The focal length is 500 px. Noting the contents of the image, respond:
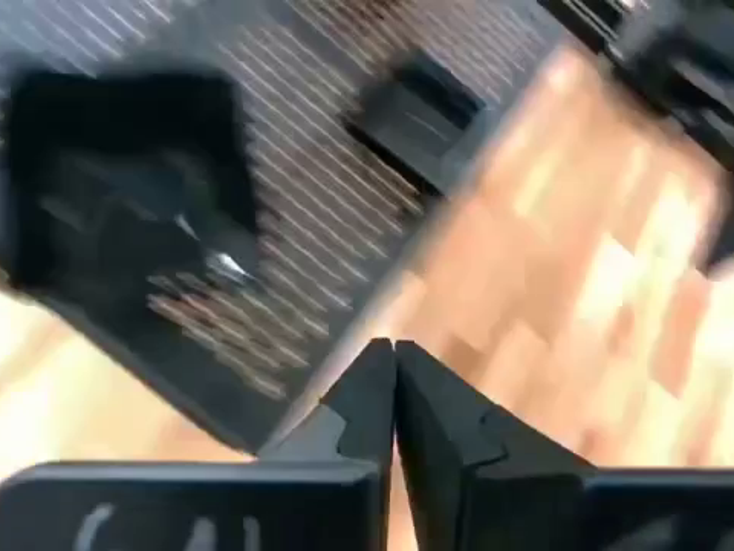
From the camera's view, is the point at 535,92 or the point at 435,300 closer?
the point at 435,300

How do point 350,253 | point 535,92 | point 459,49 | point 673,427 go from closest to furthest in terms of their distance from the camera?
point 350,253 < point 459,49 < point 673,427 < point 535,92

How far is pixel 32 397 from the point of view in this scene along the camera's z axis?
0.966 feet

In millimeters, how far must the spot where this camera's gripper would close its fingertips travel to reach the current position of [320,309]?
108

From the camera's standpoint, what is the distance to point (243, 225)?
8.38 inches

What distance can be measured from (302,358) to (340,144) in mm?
105

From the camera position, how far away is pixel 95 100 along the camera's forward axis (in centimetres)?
18.6

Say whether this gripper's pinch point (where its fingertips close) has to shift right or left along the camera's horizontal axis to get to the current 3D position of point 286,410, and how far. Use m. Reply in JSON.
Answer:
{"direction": "left", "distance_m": 0.040}

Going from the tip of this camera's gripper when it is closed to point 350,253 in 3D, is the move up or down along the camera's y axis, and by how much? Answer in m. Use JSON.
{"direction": "up", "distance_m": 0.030}

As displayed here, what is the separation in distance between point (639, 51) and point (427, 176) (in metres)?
0.477

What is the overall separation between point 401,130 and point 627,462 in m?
0.365

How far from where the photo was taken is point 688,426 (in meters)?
0.466

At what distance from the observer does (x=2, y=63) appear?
199 millimetres

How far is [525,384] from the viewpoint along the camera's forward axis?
0.418m

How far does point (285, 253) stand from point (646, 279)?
0.427 metres

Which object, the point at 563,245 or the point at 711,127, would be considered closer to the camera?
the point at 563,245

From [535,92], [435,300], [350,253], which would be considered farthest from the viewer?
[535,92]

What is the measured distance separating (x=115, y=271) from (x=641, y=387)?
455 millimetres

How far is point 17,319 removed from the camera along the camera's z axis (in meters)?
0.304

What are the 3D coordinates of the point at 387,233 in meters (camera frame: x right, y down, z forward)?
(0.010, -0.020, 0.236)

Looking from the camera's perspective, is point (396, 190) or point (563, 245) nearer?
point (396, 190)

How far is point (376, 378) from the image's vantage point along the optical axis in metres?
0.083

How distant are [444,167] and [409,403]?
183 millimetres

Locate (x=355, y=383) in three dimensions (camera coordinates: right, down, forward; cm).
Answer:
(-0.2, 1.8, 8.2)

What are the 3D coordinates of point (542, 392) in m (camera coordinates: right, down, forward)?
(0.148, 0.099, 0.421)

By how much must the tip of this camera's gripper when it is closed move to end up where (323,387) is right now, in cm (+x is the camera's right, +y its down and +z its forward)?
(-2.6, 2.7, 9.6)

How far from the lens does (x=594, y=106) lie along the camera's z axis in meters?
0.551
